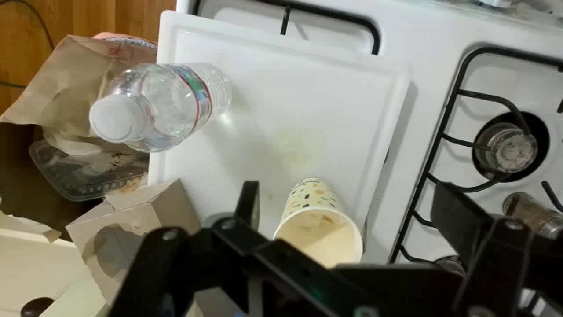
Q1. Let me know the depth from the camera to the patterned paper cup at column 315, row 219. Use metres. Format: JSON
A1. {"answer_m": 0.406}

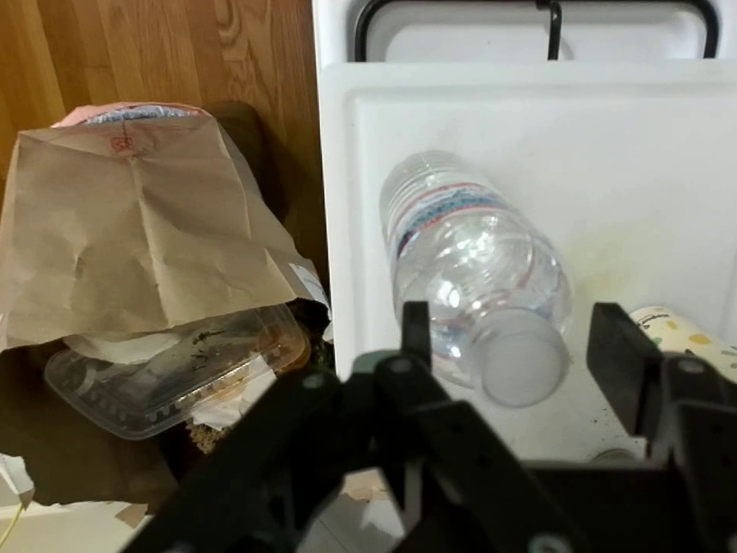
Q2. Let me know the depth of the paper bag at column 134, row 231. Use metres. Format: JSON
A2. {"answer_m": 0.530}

